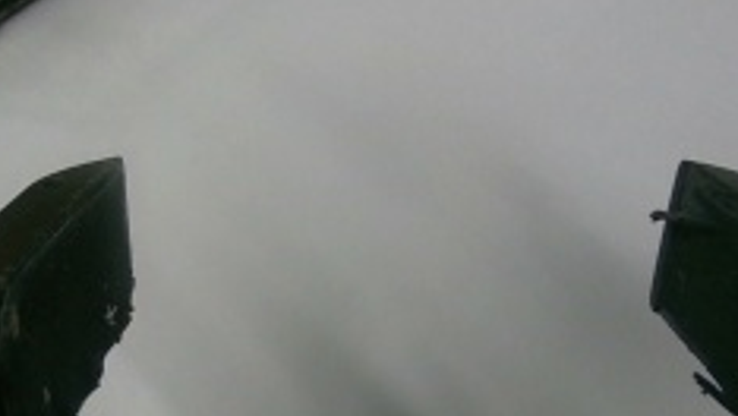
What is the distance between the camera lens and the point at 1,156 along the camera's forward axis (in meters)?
0.205

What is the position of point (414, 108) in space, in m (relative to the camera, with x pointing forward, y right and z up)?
(0.203, 0.013, 0.030)

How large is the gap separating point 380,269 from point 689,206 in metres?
0.097

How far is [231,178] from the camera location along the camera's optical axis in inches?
7.70

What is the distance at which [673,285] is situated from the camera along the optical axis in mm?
96

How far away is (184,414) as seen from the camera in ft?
0.539

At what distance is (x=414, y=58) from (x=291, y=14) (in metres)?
0.046

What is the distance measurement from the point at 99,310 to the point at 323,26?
0.521ft

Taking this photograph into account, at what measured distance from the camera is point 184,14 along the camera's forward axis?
9.00 inches

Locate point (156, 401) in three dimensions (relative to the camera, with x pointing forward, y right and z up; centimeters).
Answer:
(16.6, -5.2, -4.7)

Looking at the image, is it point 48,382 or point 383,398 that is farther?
point 383,398

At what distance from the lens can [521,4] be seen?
0.220 meters

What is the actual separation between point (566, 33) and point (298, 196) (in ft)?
0.321

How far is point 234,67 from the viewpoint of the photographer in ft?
0.708

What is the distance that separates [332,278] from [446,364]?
36 mm

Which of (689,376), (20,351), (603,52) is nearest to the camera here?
(20,351)

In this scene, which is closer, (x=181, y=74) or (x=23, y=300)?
(x=23, y=300)

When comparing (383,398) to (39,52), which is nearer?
(383,398)

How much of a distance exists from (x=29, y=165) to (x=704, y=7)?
0.213 m

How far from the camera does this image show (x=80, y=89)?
0.216m

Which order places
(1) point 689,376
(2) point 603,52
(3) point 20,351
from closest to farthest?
(3) point 20,351 → (1) point 689,376 → (2) point 603,52

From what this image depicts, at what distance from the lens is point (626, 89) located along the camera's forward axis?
0.201m

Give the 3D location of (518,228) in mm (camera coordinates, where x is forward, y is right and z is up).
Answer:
(182, 39, -5)
